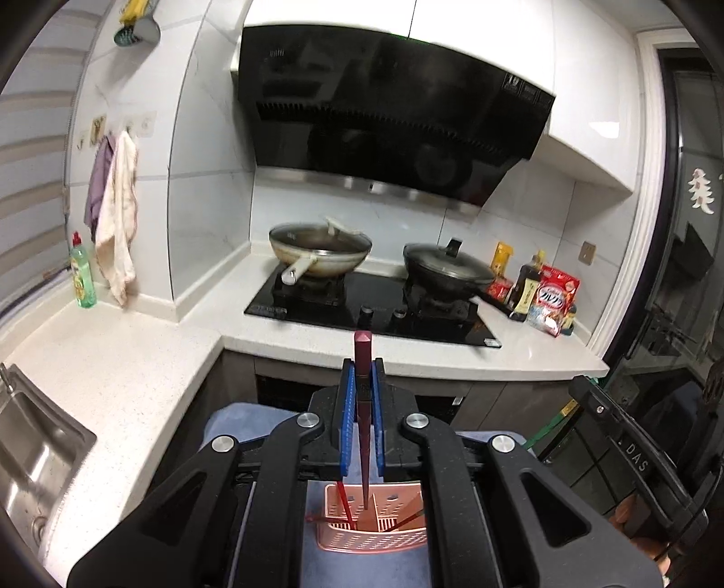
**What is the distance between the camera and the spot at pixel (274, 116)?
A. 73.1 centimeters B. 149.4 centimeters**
A

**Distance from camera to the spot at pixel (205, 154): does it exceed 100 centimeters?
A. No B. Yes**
A

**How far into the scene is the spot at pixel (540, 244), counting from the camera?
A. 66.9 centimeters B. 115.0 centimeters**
B

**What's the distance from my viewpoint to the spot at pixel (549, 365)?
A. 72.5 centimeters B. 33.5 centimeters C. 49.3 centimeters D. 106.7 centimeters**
A

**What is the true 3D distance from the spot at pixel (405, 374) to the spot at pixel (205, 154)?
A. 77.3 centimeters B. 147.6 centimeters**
A

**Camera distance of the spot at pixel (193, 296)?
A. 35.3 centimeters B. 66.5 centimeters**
B

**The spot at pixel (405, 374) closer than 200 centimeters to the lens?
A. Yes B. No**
A

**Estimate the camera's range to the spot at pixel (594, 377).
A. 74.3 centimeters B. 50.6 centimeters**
A

